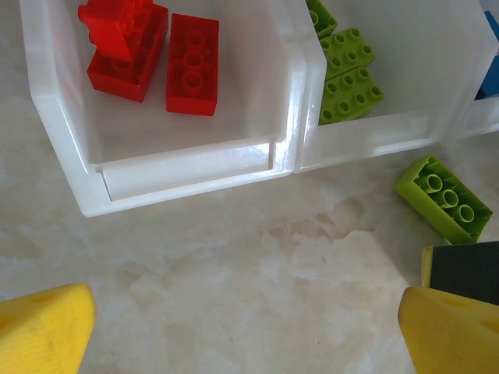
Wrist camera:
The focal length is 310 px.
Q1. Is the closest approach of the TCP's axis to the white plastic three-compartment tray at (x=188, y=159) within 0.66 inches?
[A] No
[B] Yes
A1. [A]

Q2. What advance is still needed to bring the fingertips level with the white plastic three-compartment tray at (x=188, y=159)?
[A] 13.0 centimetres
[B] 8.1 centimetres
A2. [B]

